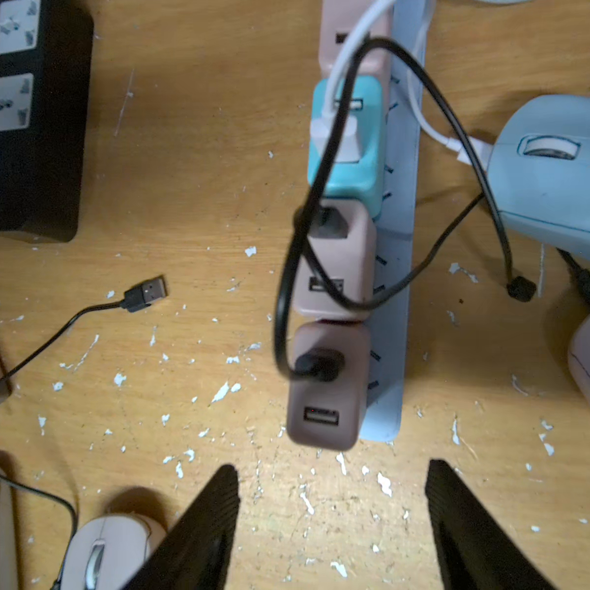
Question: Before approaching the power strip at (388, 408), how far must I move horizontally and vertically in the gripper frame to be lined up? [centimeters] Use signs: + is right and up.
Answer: (2.8, -2.5)

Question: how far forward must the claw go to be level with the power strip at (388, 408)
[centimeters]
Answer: 5.1

